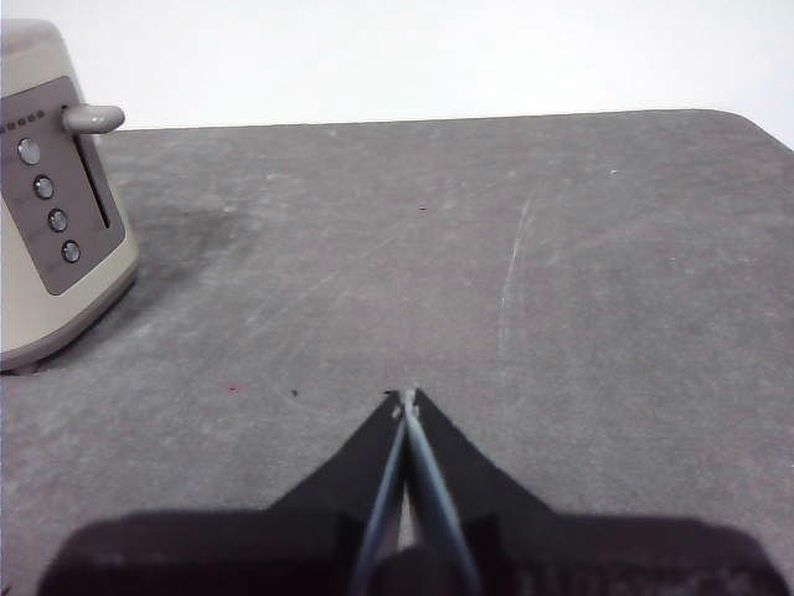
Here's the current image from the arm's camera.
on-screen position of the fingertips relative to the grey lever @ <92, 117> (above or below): Below
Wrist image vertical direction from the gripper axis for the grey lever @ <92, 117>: Up
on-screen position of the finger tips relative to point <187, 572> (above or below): Above
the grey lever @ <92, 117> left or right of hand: Left
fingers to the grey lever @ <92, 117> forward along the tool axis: 0.240 metres
